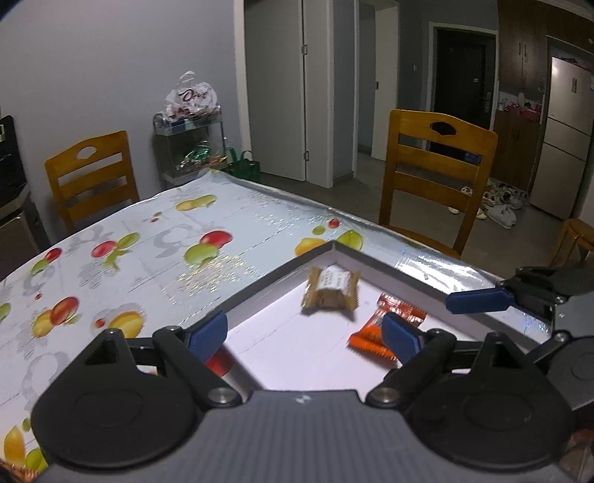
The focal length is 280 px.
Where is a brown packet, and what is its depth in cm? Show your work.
Pixel: (330, 289)
Edge pixels: (307, 287), (357, 290)
Size in pixels = sqrt((357 - 307)^2 + (290 - 287)^2) = 50 px
Real size ≈ 5.6 cm
Depth = focal length * real size / size in pixels = 280 * 5.6 / 50 = 31.4 cm
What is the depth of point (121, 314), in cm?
30.0
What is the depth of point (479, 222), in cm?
200.4
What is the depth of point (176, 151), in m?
1.302
